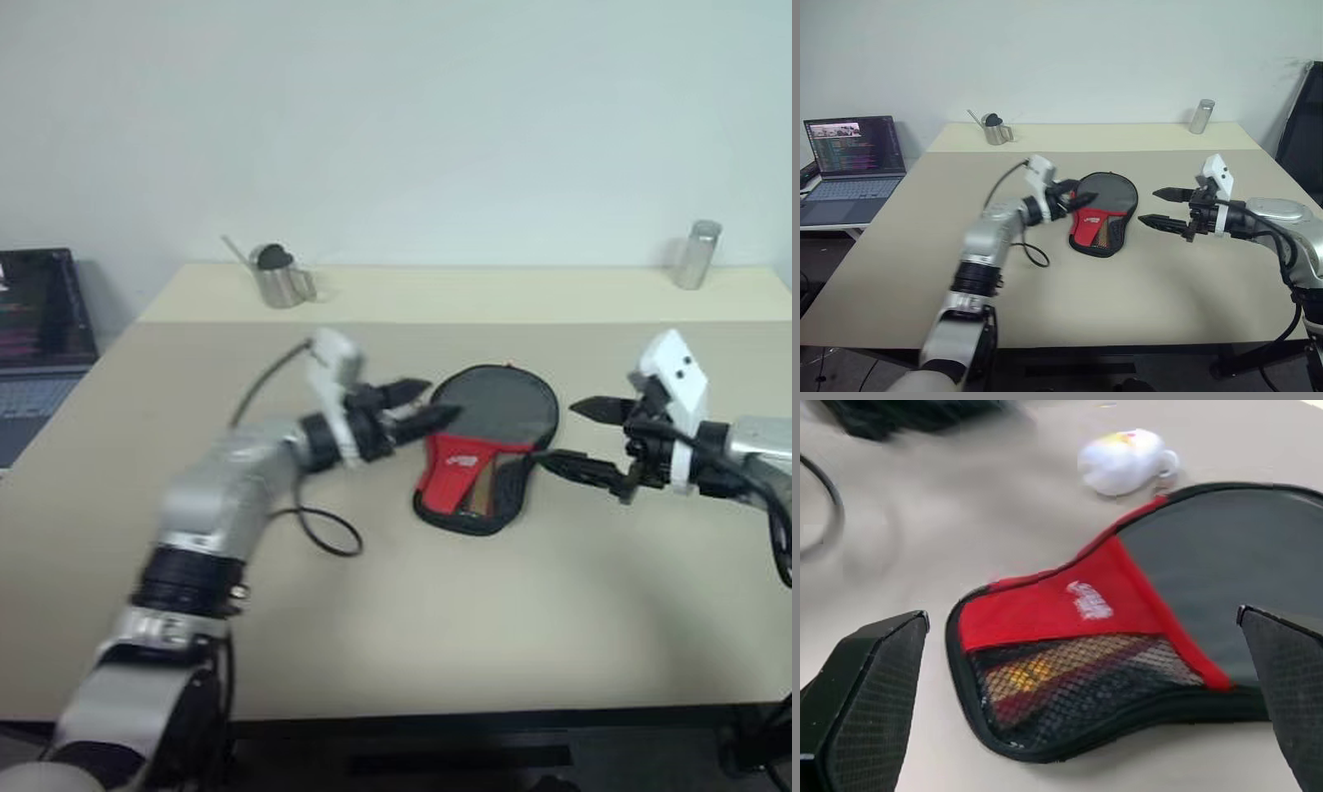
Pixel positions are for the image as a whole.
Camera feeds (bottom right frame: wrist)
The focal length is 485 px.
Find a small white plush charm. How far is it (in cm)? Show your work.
Pixel: (1125, 461)
Opposite edges: (1081, 476), (1167, 448)
Apparent size = sqrt((1167 - 1081)^2 + (476 - 448)^2) = 90 px
Real size ≈ 6.7 cm
Depth = focal length * real size / apparent size = 485 * 6.7 / 90 = 36.1 cm
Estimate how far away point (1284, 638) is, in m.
0.09
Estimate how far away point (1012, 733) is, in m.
0.22
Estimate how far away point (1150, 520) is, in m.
0.32
